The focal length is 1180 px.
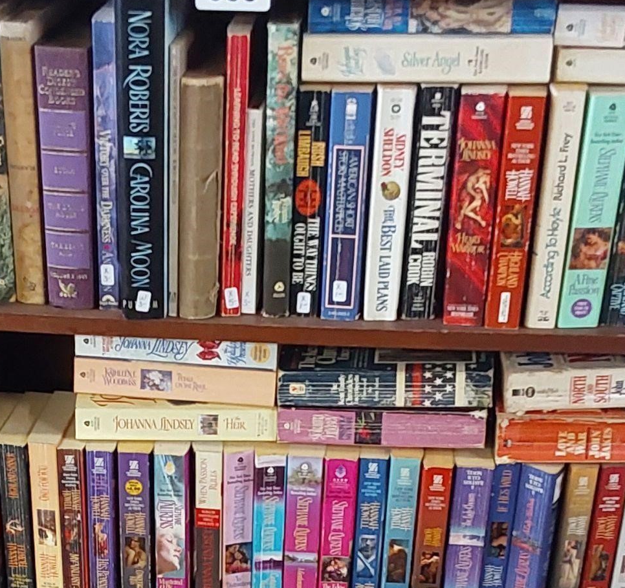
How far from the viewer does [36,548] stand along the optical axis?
56.8 inches

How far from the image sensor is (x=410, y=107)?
122cm

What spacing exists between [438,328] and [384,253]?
10cm

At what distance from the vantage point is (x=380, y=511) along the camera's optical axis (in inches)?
56.0

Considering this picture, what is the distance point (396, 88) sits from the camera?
1.21 m

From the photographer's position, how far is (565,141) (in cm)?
123

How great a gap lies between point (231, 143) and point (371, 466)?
0.42 m

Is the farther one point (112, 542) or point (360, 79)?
point (112, 542)

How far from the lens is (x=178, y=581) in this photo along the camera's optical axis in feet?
4.77

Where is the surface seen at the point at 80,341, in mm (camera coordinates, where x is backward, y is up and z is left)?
(-1346, -55, 267)

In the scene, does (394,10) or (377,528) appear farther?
(377,528)

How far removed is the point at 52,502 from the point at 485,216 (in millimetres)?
617

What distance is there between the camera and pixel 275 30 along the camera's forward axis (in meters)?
1.18

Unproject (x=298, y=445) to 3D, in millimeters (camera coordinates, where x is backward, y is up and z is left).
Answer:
(-1402, -180, 17)

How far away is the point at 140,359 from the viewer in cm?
135

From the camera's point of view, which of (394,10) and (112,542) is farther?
(112,542)

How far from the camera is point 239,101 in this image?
3.94 ft

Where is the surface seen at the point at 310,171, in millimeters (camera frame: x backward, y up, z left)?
(-1245, 128, 3)

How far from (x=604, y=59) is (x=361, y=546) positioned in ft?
2.07

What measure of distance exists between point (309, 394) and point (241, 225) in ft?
0.74

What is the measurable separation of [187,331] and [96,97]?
0.27m
